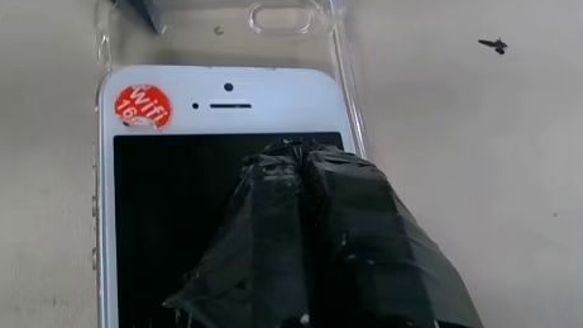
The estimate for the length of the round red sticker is 0.01 meters.
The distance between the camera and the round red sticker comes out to 0.10 meters.
